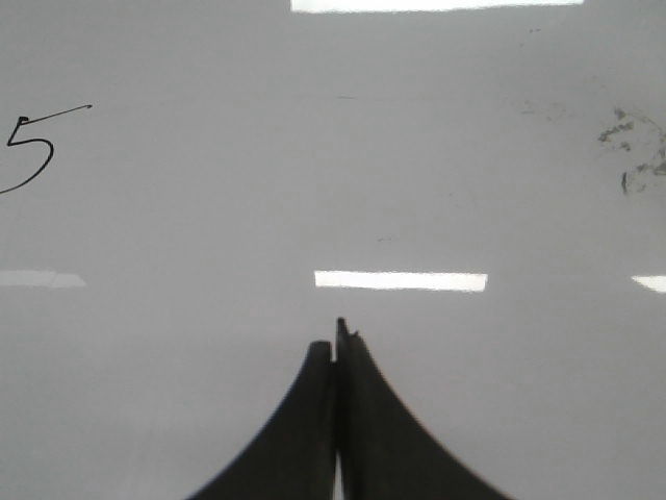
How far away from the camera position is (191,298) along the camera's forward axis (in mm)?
333

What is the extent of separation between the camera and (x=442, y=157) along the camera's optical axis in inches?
13.32

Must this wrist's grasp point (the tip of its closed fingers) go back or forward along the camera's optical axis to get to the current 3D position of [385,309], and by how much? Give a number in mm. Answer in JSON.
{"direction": "forward", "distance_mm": 211}

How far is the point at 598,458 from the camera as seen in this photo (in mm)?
309

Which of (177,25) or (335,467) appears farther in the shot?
(177,25)

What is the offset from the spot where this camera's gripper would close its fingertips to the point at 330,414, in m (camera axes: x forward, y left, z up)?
(-0.032, 0.003, 0.003)

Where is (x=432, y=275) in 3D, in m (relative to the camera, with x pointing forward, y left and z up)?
(0.328, -0.066, -0.024)

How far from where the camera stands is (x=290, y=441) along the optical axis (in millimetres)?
74

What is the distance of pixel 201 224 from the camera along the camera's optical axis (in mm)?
340

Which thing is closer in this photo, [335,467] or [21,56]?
[335,467]

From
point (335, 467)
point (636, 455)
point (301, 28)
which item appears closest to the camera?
point (335, 467)

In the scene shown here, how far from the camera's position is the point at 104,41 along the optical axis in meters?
0.36

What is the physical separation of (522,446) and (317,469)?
288 mm

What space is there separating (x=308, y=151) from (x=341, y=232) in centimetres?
5.9

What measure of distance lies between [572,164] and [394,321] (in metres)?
0.15

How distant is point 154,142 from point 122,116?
0.03m

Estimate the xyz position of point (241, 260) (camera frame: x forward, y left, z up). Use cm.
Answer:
(33.5, 5.8, -1.5)

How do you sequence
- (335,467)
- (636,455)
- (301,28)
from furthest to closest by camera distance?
1. (301,28)
2. (636,455)
3. (335,467)

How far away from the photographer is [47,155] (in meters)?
0.35

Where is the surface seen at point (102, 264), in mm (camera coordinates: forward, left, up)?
(339, 149, -17)

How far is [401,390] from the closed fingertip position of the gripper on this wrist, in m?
0.22

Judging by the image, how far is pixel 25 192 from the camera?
1.141 ft

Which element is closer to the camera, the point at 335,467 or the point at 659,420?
the point at 335,467

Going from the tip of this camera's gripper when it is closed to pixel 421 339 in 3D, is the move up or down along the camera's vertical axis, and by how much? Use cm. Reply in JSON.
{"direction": "down", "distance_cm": 3.2}

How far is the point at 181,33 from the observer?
1.175 feet

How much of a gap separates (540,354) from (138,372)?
252mm

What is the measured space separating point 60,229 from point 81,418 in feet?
0.40
